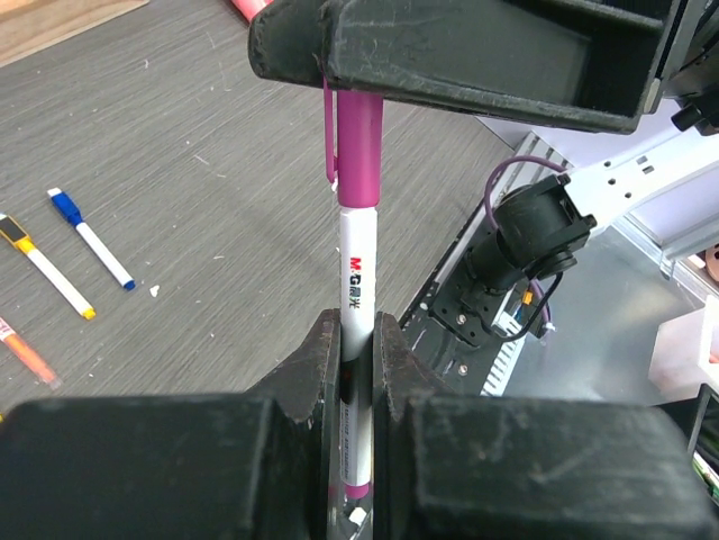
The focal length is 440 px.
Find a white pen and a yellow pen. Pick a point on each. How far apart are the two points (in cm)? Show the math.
White pen: pixel (61, 199), depth ≈ 37.1 cm
Yellow pen: pixel (11, 231), depth ≈ 34.9 cm
Offset in the image plane ≈ 3.8 cm
Depth offset = 37.1 - 34.9 = 2.2 cm
Distance = sqrt(offset in the image plane^2 + depth offset^2) = sqrt(3.8^2 + 2.2^2) = 4.4 cm
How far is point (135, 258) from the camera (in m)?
0.39
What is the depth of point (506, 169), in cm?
63.8
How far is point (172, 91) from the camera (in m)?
0.48
